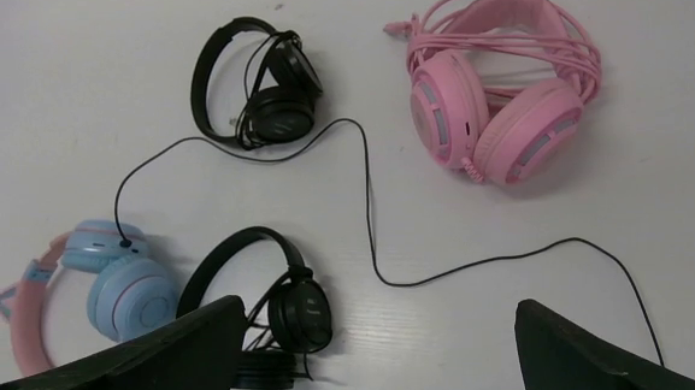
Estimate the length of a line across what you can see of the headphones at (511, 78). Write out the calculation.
Actual size ~ 18.6 cm
Edge pixels: (412, 112), (596, 50)
Size in pixels = sqrt((596 - 412)**2 + (112 - 50)**2) = 194 px
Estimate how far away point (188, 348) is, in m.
0.11
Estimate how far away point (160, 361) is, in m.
0.10
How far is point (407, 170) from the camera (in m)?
0.50
